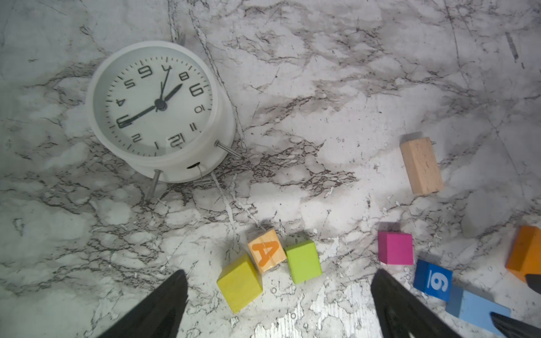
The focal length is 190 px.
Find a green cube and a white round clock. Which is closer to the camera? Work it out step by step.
Green cube: at (303, 258), depth: about 18.7 cm
White round clock: at (160, 110), depth: about 16.3 cm
Depths: 16.3 < 18.7
Answer: white round clock
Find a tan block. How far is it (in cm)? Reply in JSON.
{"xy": [418, 151], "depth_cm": 21.8}
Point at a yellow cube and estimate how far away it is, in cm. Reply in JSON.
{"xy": [239, 282], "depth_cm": 16.4}
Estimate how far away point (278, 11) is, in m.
0.239
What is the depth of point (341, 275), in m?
0.205
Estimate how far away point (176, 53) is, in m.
0.165
